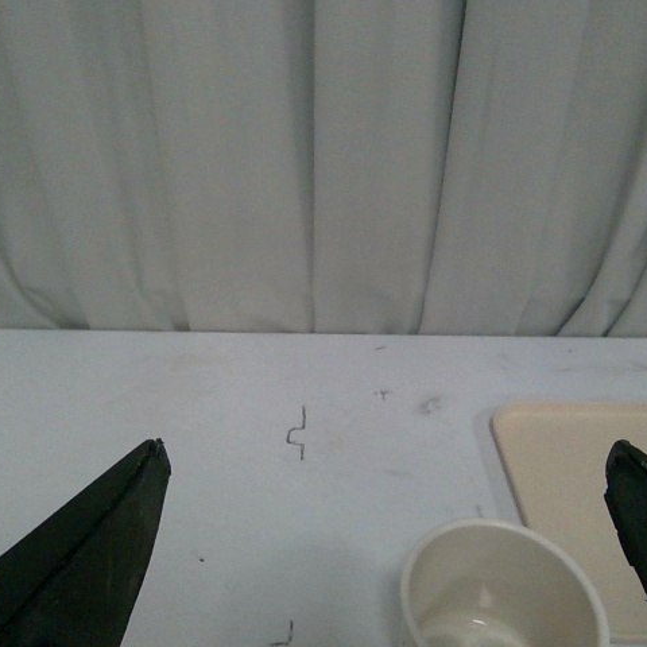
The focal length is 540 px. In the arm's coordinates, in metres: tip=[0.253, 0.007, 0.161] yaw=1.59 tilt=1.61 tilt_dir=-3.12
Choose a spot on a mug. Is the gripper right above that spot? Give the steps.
Mug: at (503, 593)
Where the gripper would land: below the image
Error right in the image ≈ 0.101 m
Error up in the image ≈ 0.129 m
Image right, in the arm's axes = (cos(yaw), sin(yaw)) = (cos(1.59), sin(1.59)) = (-0.019, 1.000)
Image up, in the arm's axes = (-sin(yaw), cos(yaw)) = (-1.000, -0.019)
Move = error right · image right + error up · image up = 0.101 · (-0.019, 1.000) + 0.129 · (-1.000, -0.019) = (-0.131, 0.099) m
New position = tip + move = (0.253, 0.007) + (-0.131, 0.099) = (0.122, 0.106) m
Distance to move = √((-0.131)² + 0.099²) = 0.164 m
Lined up (within 0.02 m)? 0.164 ≥ 0.02, so no
